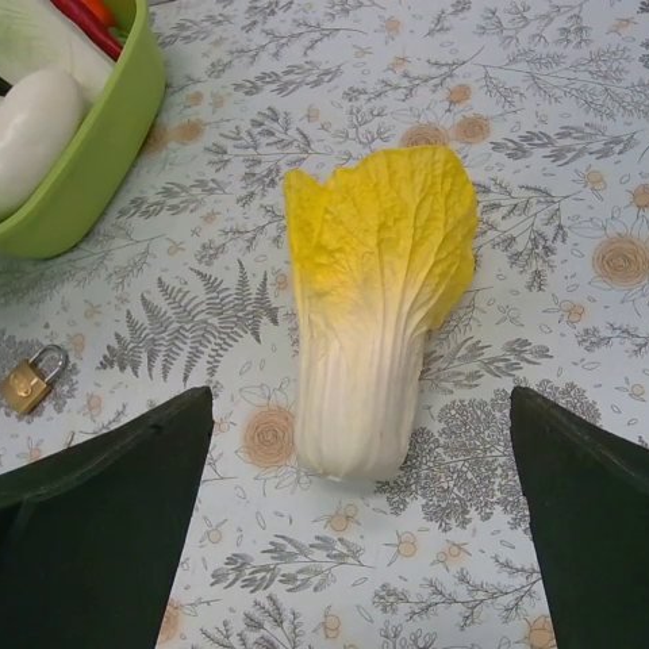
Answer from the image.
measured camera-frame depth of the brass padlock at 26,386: 42.4 centimeters
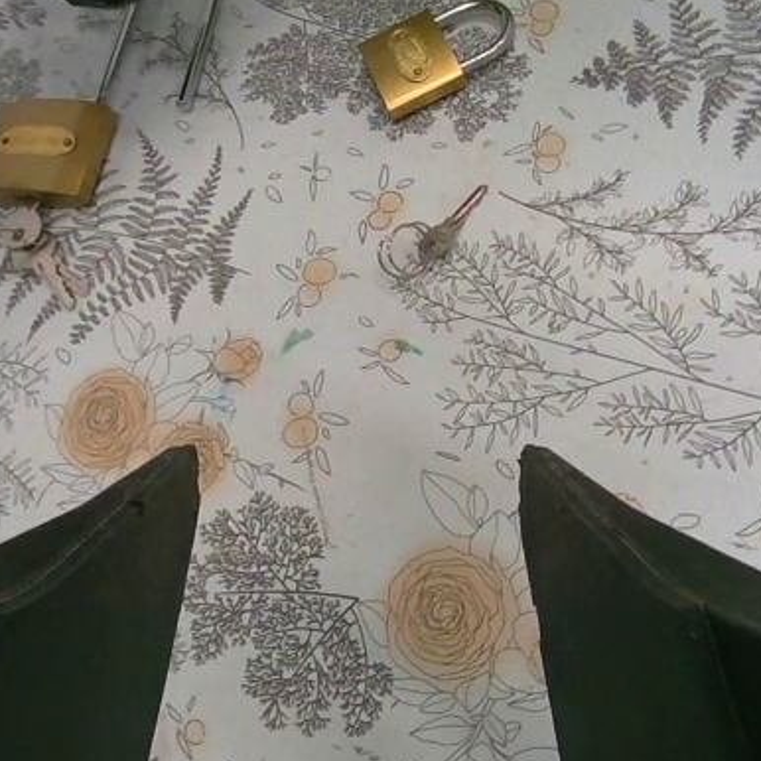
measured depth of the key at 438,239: 27.4 centimeters
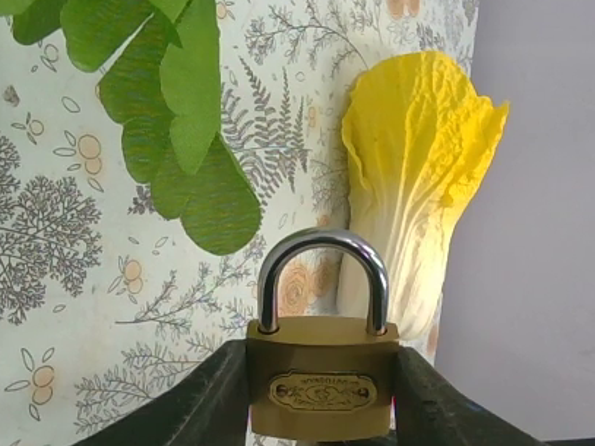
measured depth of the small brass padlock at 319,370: 13.2 centimeters
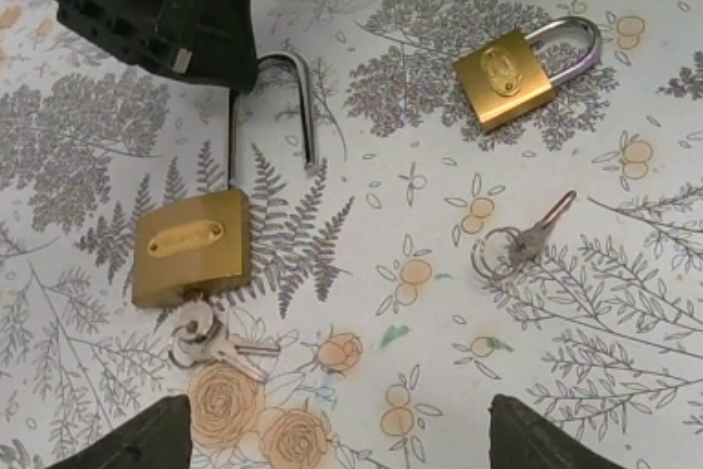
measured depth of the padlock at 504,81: 28.9 centimeters
